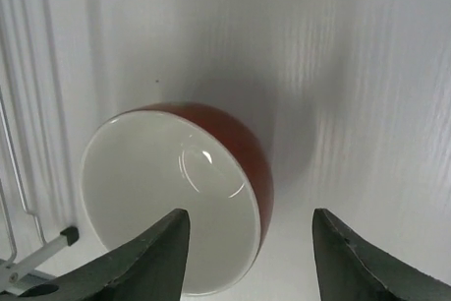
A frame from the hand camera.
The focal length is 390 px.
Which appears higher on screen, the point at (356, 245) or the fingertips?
the fingertips
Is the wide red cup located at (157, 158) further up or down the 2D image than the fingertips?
up
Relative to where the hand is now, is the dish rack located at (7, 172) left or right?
left
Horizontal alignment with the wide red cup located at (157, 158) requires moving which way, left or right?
left
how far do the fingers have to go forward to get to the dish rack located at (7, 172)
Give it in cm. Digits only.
13.7
